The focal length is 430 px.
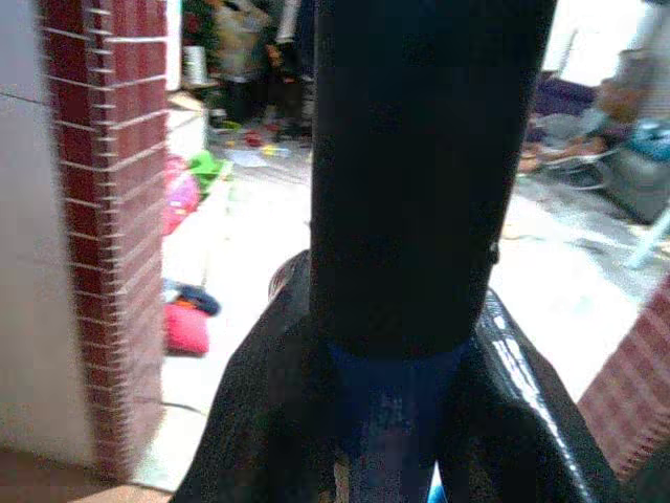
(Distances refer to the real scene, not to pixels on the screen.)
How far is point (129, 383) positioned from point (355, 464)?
803mm

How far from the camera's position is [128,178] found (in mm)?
580

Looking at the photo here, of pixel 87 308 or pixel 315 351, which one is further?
pixel 87 308

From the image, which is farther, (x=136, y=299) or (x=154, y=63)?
(x=136, y=299)

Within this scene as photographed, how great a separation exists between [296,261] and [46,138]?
0.583 meters

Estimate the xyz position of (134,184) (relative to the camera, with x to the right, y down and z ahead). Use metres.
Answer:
(-0.284, -0.083, 0.601)

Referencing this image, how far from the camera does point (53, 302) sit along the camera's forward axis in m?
0.658

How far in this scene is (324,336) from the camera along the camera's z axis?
0.061 m

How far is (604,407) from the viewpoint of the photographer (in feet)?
2.621

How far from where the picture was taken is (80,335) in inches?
26.73

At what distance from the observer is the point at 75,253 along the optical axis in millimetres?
600

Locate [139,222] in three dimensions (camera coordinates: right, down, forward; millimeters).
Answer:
(-299, -33, 648)

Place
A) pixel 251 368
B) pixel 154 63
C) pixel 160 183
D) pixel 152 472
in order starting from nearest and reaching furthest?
pixel 251 368 → pixel 154 63 → pixel 160 183 → pixel 152 472

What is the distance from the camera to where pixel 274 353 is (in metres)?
0.059

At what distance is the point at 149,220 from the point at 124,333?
0.186 meters

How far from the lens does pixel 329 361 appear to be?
0.199 ft

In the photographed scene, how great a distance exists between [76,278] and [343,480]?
2.195 feet

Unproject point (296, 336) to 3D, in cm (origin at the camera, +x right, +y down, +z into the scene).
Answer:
(-0.6, 1.3, 6.1)

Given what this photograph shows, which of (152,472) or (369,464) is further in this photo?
(152,472)

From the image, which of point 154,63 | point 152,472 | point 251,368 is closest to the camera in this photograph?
point 251,368

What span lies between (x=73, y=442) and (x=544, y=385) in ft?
3.313

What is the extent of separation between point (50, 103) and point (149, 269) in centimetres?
30.2

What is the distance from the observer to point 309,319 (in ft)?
0.210
